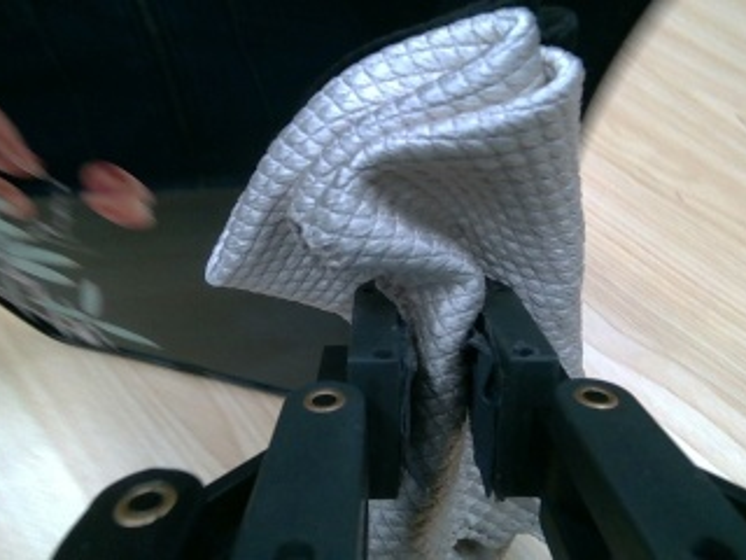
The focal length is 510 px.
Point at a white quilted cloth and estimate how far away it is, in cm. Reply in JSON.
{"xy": [411, 192], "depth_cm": 8.2}
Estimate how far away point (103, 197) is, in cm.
11.6
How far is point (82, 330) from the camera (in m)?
0.168
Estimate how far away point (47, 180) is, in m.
0.115
